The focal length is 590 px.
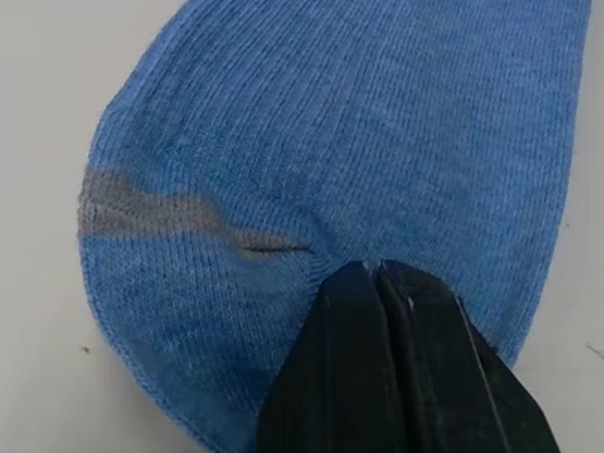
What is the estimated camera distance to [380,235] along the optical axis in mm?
102

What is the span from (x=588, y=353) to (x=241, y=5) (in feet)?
0.300

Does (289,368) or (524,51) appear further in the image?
(524,51)

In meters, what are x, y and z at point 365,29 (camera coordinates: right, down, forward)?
(0.013, -0.041, 0.123)

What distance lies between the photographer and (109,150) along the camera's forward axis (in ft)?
0.314

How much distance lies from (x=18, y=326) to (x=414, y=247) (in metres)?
0.071

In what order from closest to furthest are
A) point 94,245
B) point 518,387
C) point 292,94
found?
point 518,387 < point 94,245 < point 292,94

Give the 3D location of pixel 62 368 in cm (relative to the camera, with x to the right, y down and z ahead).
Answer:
(-4.0, 2.4, 10.0)

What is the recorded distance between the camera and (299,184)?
10.5 centimetres

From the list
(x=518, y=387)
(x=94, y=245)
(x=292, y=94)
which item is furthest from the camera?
(x=292, y=94)

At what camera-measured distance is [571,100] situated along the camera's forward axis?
11.8 cm

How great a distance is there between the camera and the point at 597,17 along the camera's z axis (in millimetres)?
137

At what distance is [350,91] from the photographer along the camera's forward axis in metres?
0.114

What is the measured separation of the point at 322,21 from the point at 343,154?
0.106ft

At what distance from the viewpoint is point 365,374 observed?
6.4cm

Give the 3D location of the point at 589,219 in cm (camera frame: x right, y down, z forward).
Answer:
(5.4, -0.1, 11.0)

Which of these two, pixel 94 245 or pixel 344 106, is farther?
pixel 344 106

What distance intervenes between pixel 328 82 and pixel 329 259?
0.120ft

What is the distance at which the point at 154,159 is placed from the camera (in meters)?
0.100

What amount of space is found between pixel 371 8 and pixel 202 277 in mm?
73

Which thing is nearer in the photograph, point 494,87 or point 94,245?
point 94,245

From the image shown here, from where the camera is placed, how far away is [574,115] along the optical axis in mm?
117
